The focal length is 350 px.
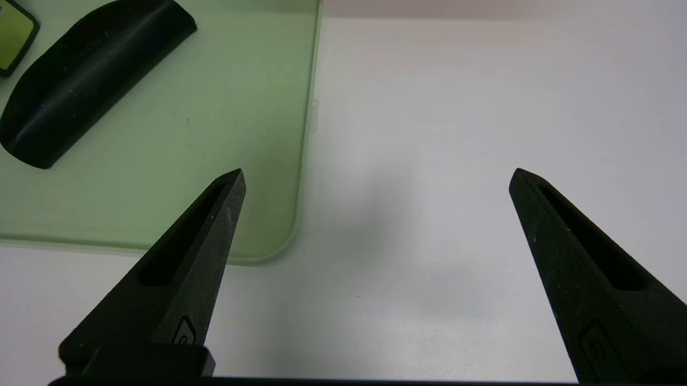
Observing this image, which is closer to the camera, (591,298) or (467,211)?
(591,298)

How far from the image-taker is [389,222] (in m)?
0.271

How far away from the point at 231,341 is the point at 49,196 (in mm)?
199

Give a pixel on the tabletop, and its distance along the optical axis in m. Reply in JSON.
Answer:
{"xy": [457, 161], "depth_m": 0.280}

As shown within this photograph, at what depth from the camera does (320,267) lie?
0.265 m

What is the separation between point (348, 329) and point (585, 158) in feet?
0.749

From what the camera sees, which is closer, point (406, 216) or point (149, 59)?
point (406, 216)

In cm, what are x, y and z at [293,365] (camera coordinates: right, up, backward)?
(-3.8, -12.2, -24.9)

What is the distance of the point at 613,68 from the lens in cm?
29.2

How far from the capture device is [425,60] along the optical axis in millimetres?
304

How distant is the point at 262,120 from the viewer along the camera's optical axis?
296 mm

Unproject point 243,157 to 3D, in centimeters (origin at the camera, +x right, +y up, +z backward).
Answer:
(-8.5, 3.1, -28.9)

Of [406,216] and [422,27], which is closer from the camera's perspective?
[406,216]

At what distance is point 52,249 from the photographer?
280mm

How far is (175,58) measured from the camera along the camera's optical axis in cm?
31.7

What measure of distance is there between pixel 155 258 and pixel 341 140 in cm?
22.3

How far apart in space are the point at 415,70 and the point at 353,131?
7.8 centimetres

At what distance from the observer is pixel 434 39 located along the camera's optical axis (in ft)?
1.014
